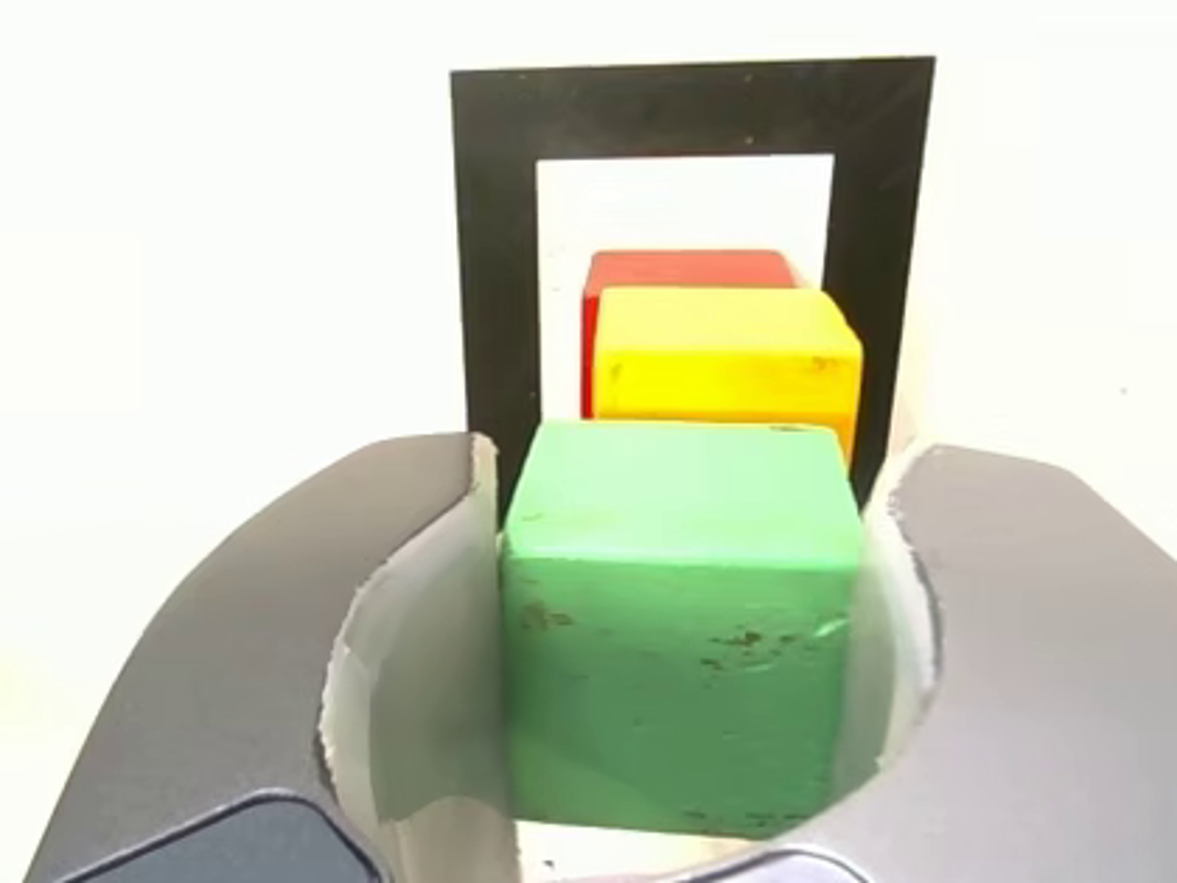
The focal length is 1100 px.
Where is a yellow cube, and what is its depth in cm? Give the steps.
Position in the image: (727, 365)
Opposite edges: (595, 331), (859, 385)
Span in the image = √((859 - 595)² + (385 - 331)²) = 269 px
True span ≈ 4.2 cm
Depth = focal length × true span / span in the image = 1100 × 4.2 / 269 = 17.2 cm
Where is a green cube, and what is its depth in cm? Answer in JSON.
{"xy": [673, 623], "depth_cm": 11.3}
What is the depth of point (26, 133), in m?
0.246
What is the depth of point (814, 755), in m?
0.116
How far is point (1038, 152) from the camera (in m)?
0.221
